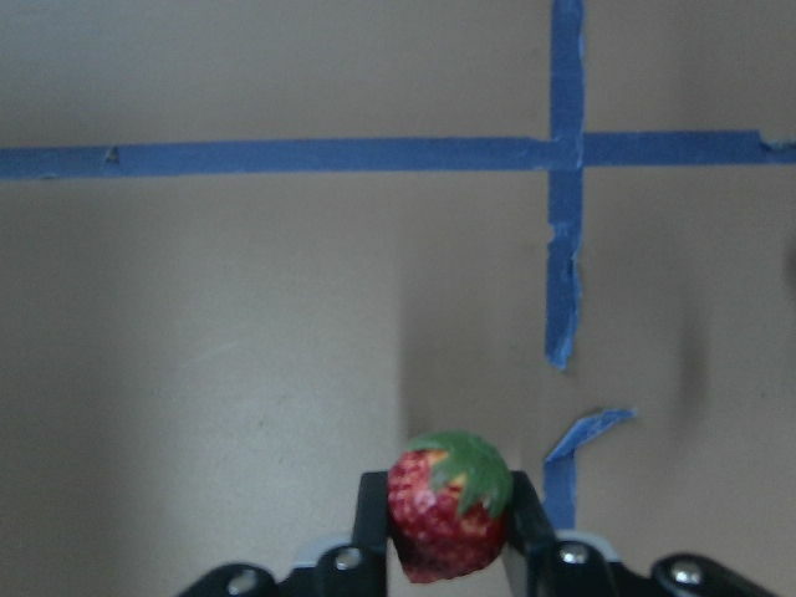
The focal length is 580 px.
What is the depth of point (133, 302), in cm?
18.1
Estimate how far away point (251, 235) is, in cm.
17.6
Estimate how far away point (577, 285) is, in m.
0.169
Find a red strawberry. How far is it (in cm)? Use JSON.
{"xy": [449, 485], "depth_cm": 13.3}
